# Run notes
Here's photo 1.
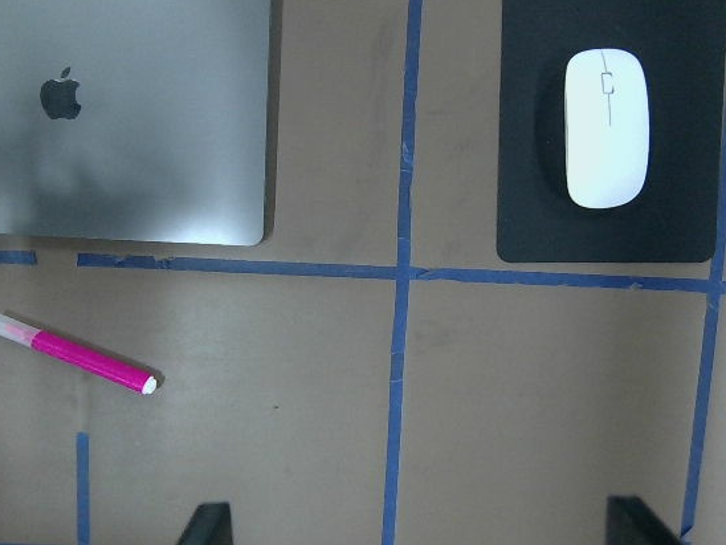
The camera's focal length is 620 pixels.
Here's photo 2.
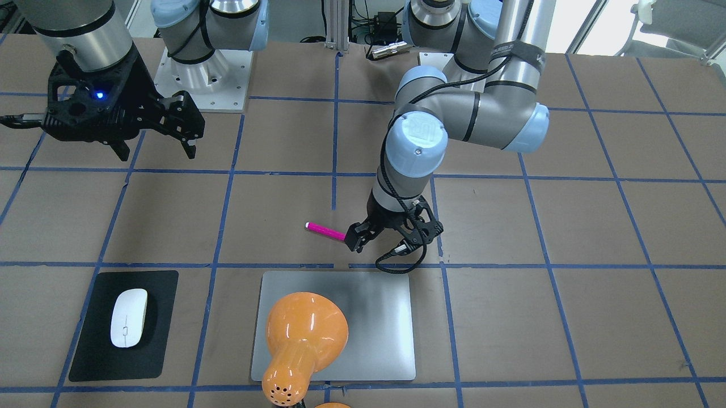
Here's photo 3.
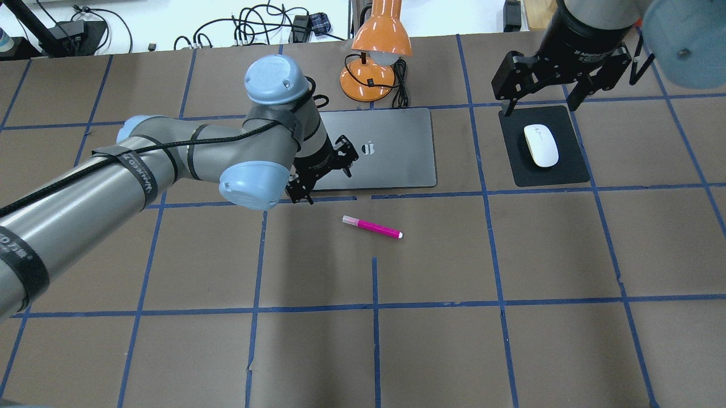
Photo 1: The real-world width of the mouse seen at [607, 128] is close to 6 cm.
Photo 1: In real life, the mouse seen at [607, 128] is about 11 cm long.
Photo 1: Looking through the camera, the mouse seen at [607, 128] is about 43 cm away.
